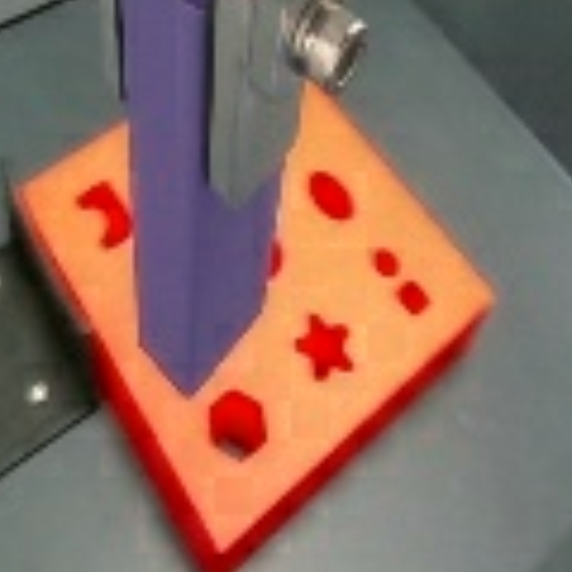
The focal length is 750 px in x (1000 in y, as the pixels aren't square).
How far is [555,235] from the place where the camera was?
61.6cm

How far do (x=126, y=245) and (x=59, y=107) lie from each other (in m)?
0.16

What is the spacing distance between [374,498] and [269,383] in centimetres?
9.3

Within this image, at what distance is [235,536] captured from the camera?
1.345 ft

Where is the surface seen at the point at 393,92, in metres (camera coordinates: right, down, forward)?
(0.090, -0.125, 0.657)

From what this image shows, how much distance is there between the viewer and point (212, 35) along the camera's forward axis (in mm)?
131

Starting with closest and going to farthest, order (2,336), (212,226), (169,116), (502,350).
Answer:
(169,116), (212,226), (2,336), (502,350)

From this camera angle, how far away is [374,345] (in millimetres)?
481

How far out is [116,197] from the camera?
0.50 meters

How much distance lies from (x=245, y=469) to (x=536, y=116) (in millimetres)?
375

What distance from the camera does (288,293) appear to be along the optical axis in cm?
48.5

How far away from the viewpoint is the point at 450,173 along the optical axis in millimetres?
626

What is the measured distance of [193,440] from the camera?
0.43m

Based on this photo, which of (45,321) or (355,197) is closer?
(45,321)

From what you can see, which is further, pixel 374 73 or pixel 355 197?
pixel 374 73

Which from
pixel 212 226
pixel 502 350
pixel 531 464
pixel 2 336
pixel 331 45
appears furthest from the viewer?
pixel 502 350

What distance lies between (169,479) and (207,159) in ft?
1.00

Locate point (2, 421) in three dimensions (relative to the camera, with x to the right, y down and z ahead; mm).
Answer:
(-180, 66, 455)

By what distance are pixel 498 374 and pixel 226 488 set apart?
22.5 centimetres

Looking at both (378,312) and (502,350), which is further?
(502,350)

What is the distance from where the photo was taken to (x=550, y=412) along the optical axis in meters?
0.54

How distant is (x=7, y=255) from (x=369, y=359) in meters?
0.26

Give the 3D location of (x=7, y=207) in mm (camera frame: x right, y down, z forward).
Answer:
(-189, -40, 484)
